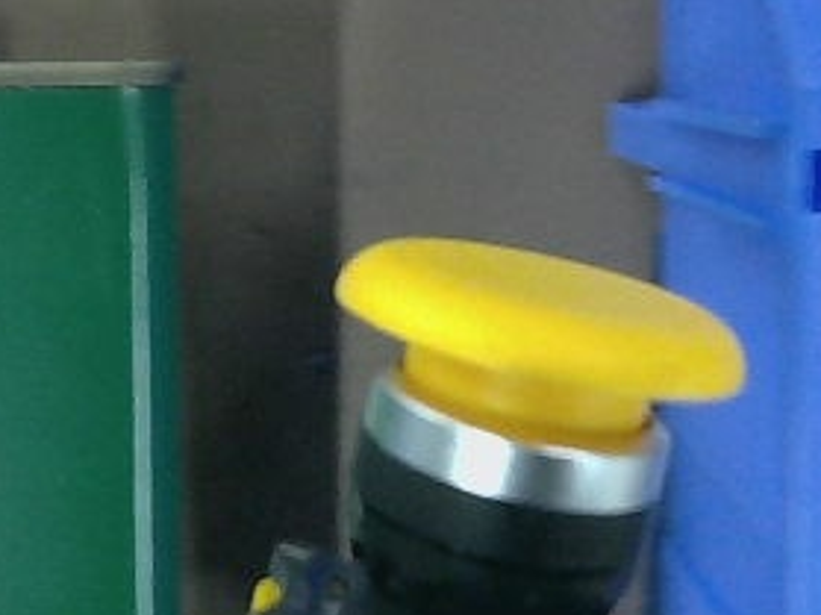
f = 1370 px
Can u tell how long the yellow button at (537, 348) is
Measure in centimeters. Roughly is fine.
4
What distance separates the yellow button at (537, 348) from the camera? Measure in centimeters. Roughly is fine.
13
